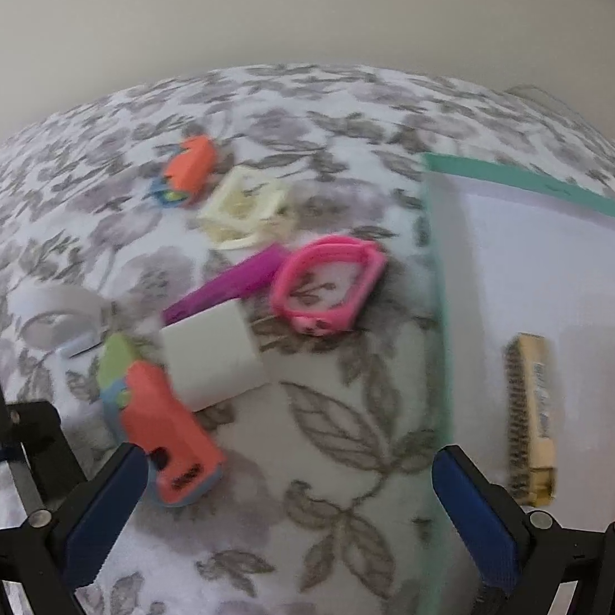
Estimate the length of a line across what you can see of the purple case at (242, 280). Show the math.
Physical span ~ 7.9 cm
Opposite edges: (165, 324), (289, 254)
Span in the image = sqrt((289 - 165)**2 + (324 - 254)**2) = 142 px
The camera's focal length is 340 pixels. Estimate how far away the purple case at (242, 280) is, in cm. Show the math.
Depth = focal length * physical span / span in the image = 340 * 7.9 / 142 = 18.9 cm
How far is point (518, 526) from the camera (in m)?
0.060
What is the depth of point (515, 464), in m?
0.125
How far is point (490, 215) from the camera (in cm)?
19.5
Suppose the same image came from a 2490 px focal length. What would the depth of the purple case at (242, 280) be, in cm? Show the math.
Depth = focal length * physical span / span in the image = 2490 * 7.9 / 142 = 138.5 cm
